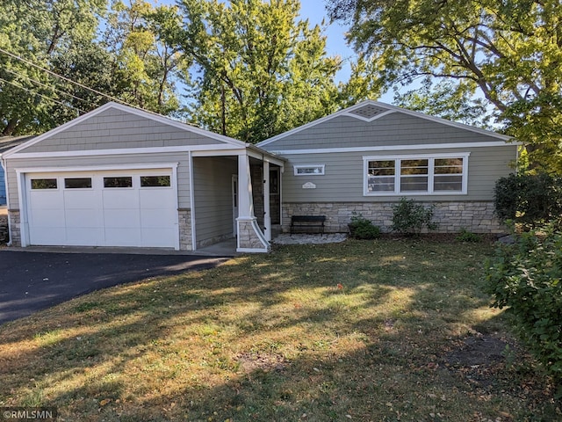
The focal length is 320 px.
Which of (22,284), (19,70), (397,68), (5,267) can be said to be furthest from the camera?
(19,70)

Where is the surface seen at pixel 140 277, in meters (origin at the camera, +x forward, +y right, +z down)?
(6.16, -2.65, 1.26)

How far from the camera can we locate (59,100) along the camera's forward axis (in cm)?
1919

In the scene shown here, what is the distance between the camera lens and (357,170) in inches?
431

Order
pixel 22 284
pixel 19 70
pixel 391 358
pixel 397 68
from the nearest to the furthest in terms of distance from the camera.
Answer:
pixel 391 358
pixel 22 284
pixel 397 68
pixel 19 70

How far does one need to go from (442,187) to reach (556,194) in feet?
9.40

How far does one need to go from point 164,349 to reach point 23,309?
2.78 metres

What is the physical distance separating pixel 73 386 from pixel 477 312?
4463 mm

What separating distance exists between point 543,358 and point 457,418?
0.73 metres

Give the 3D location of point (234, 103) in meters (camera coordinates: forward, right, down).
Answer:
(19.61, -2.78, -6.49)

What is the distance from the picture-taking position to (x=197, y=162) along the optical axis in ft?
28.8

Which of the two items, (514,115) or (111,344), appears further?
(514,115)

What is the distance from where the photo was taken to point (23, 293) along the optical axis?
529 centimetres

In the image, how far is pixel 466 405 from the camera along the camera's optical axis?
2361 mm

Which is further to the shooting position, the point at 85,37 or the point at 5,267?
the point at 85,37

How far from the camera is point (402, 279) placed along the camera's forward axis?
5.73 metres

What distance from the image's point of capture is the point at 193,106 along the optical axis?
2158 cm

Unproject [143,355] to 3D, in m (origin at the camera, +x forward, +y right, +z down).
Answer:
(3.11, -1.32, 1.38)

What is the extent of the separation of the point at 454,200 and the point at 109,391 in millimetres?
10588

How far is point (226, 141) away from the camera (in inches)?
321

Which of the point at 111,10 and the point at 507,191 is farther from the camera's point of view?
the point at 111,10

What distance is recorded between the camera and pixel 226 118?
19.9 metres

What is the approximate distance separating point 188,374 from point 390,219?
9.09 m
